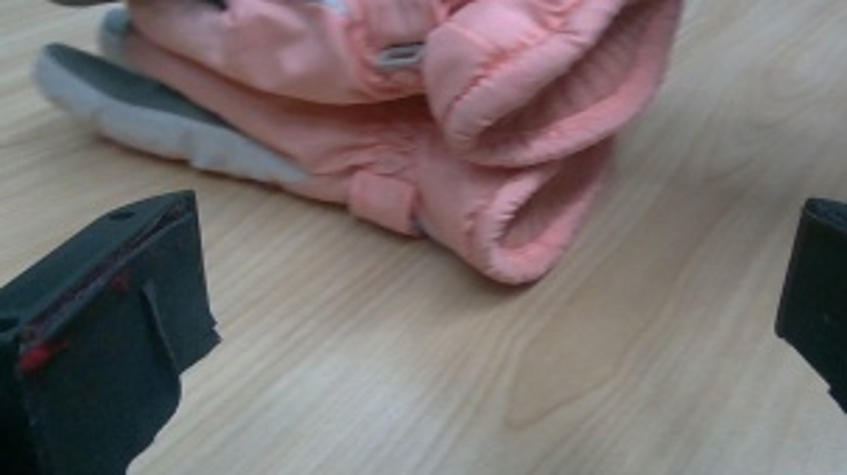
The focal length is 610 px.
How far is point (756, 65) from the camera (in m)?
0.293
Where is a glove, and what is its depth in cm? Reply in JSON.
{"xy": [359, 155], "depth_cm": 19.5}
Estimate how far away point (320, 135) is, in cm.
19.5
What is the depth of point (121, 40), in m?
0.222
